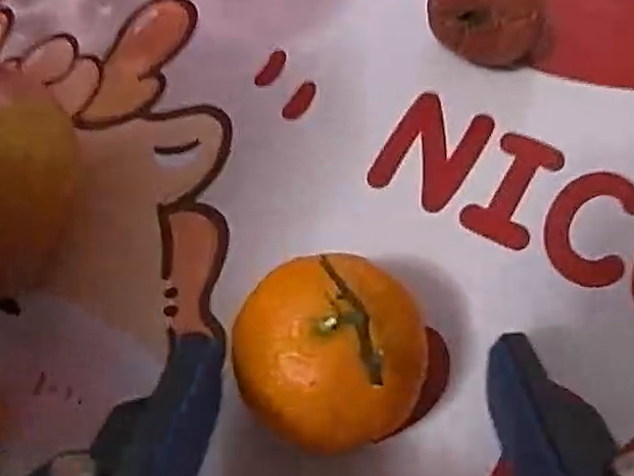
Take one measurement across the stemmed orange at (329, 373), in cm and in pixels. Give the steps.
True span ≈ 3.9 cm
Edges: (329, 254), (329, 454)
Span in the image = 454 − 254 = 200 px
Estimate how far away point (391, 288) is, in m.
0.119
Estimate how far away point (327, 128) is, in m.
0.168
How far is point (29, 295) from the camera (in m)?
0.154
